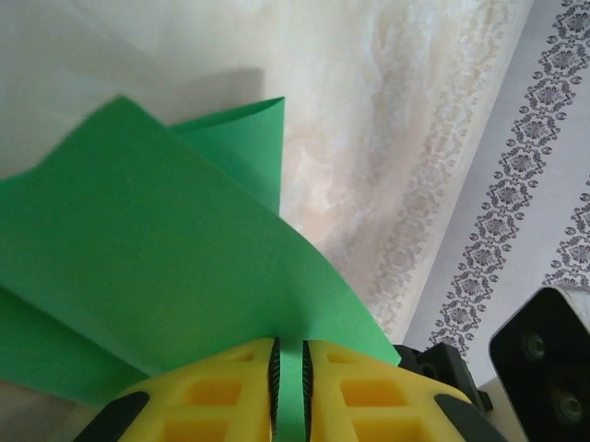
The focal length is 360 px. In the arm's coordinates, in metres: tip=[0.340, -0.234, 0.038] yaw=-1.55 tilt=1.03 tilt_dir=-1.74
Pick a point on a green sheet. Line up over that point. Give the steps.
Green sheet: pixel (169, 262)
Going straight down, the gripper lands at: (288, 354)
Offset right in the image ≈ -0.017 m
Offset up in the image ≈ 0.037 m
Image right, in the arm's axes = (cos(yaw), sin(yaw)) = (cos(-1.55), sin(-1.55)) = (0.021, -1.000)
Image up, in the arm's axes = (-sin(yaw), cos(yaw)) = (1.000, 0.021)
Move = offset right × image right + offset up × image up = -0.017 × (0.021, -1.000) + 0.037 × (1.000, 0.021) = (0.037, 0.018) m
New position = tip + move = (0.340, -0.234) + (0.037, 0.018) = (0.377, -0.216) m
Distance to move = √(0.037² + 0.018²) = 0.041 m
Lined up to begin with (within 0.02 m)? 0.041 ≥ 0.02, so no
